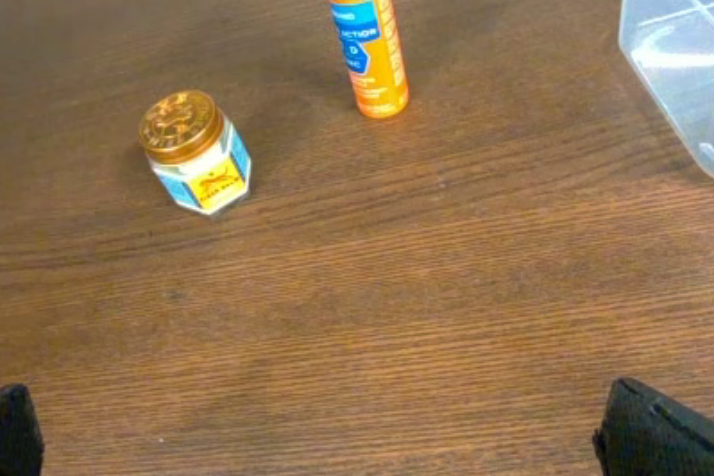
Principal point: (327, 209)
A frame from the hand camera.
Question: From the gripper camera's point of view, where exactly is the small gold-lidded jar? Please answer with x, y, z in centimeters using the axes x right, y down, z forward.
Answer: (-6.1, -3.2, 26.1)

